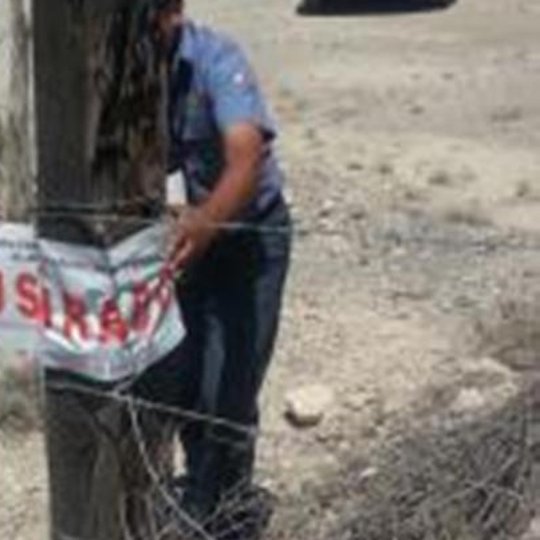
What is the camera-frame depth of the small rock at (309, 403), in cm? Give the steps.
Edges: (284, 406), (333, 406)
Physical span across the line of sight ≈ 15.6 cm
Apparent span = 333 - 284 = 49 px
Focal length ≈ 2010 px
Depth = focal length * physical span / apparent span = 2010 * 15.6 / 49 = 639.9 cm
